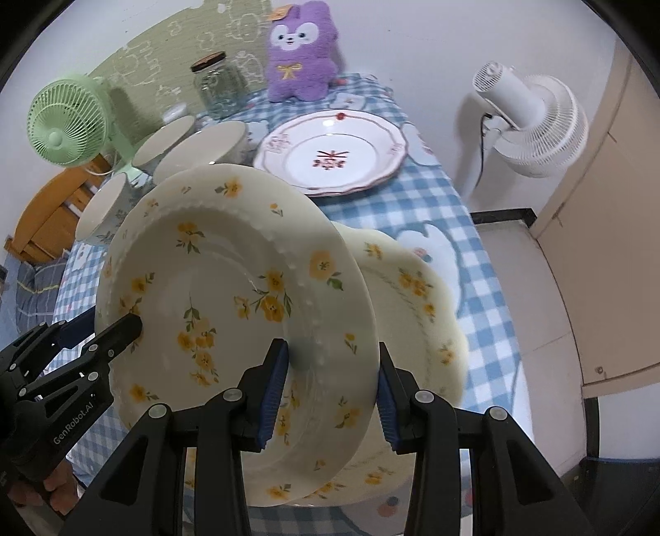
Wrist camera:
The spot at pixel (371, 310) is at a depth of 101 mm.
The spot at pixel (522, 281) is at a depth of 902 mm.
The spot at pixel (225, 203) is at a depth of 114 mm.
